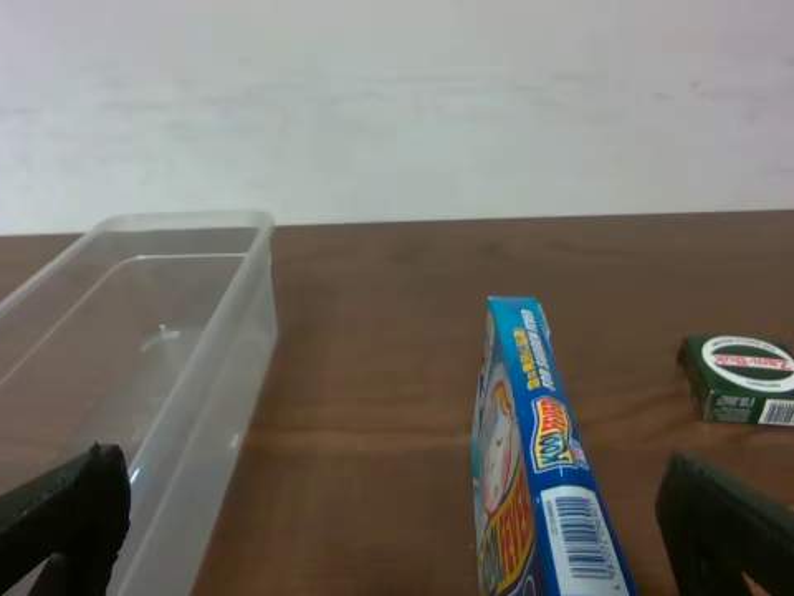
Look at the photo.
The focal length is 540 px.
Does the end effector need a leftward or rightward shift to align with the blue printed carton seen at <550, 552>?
Right, I think.

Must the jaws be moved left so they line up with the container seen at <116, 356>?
yes

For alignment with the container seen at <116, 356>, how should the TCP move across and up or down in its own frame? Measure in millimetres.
It's 200 millimetres to the left and 128 millimetres down.

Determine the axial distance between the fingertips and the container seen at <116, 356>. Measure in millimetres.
258 millimetres or so.

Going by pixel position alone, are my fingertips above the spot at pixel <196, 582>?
Yes.

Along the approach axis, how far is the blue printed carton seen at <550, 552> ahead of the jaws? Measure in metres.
That'd be 0.035 metres.

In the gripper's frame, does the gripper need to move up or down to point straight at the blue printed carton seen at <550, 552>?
Move down.

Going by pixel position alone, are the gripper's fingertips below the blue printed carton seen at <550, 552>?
No.

